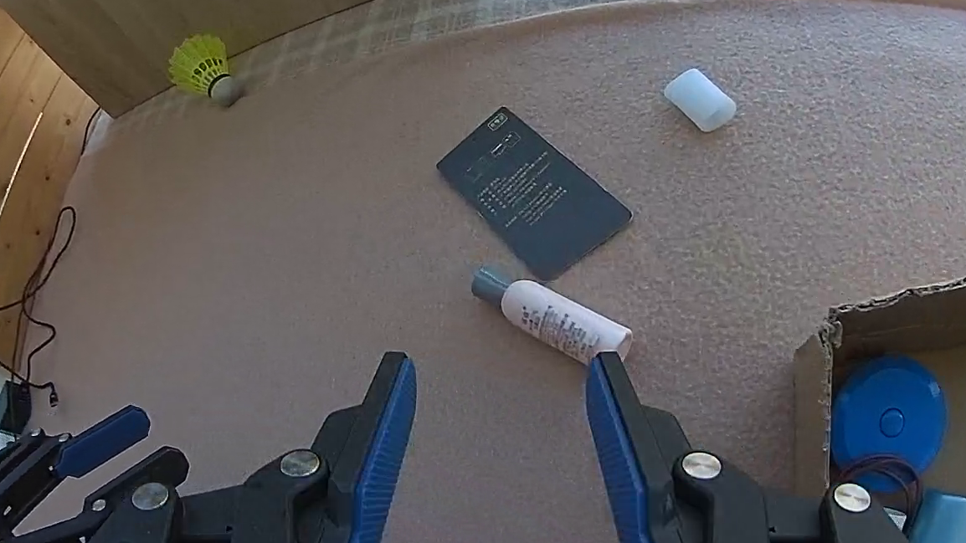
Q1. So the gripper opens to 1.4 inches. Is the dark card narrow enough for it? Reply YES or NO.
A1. NO

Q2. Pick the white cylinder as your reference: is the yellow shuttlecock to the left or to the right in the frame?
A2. left

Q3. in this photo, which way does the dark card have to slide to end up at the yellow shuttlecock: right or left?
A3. left

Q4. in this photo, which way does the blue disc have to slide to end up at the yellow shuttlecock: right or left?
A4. left

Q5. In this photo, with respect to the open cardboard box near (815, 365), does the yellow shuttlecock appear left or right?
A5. left

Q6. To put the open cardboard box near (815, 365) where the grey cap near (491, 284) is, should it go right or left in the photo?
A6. left

